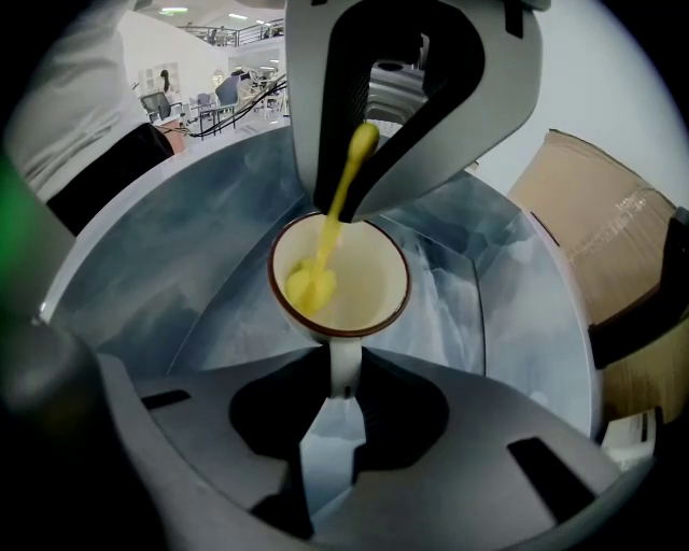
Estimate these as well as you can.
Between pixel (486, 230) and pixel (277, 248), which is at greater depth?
Pixel (486, 230).
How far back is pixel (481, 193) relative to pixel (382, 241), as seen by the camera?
7.0cm.
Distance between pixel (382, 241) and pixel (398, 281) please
3.0cm.
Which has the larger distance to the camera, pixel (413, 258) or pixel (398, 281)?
Pixel (413, 258).
